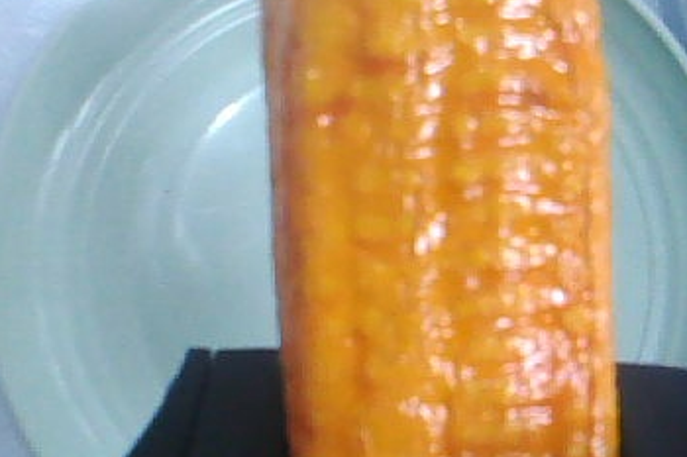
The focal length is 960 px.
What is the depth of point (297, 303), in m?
0.089
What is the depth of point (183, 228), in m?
0.262
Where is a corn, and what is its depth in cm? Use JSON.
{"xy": [442, 295], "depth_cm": 8.6}
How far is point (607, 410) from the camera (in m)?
0.094
